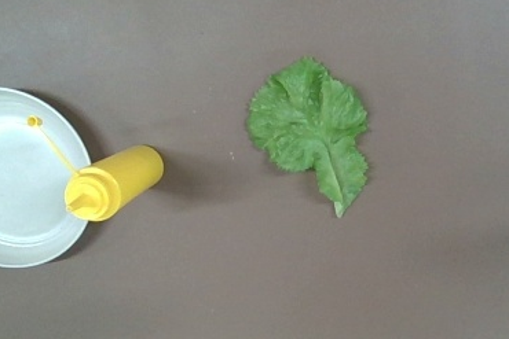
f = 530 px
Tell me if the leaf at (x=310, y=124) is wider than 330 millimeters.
no

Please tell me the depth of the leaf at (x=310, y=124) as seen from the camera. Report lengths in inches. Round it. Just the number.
22

